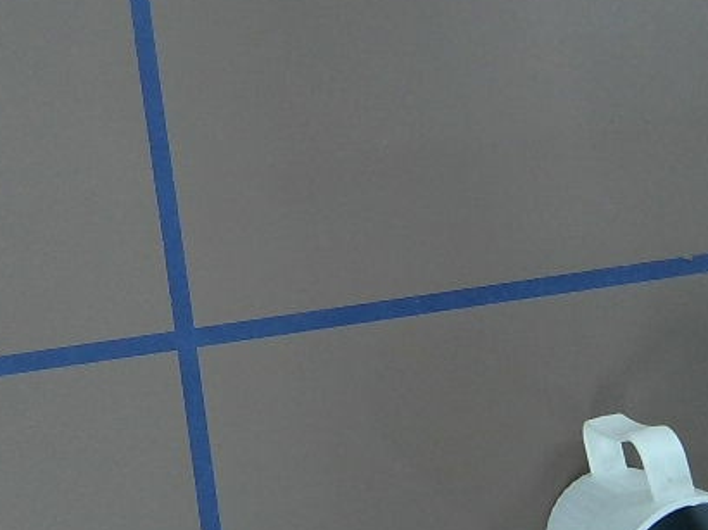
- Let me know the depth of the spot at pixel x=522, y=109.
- 0.433 meters.
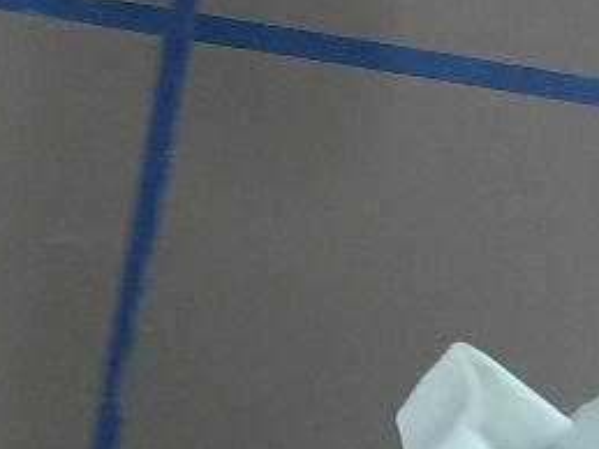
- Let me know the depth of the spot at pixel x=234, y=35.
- 0.386 meters.
